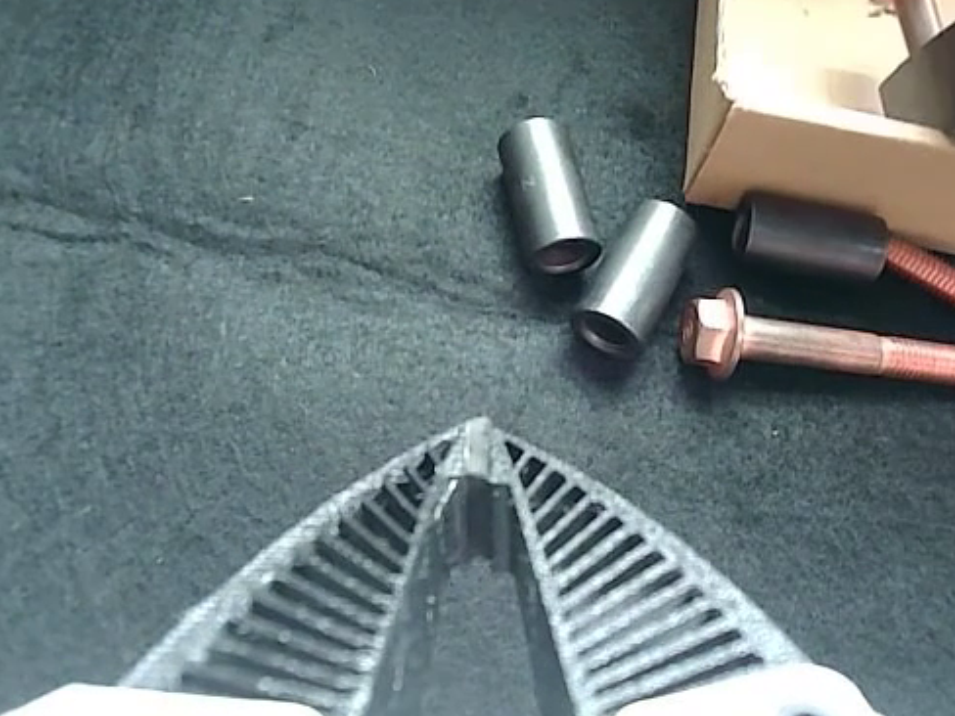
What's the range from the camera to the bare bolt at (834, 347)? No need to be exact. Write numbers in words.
nineteen centimetres
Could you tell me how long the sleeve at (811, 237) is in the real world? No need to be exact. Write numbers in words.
three centimetres
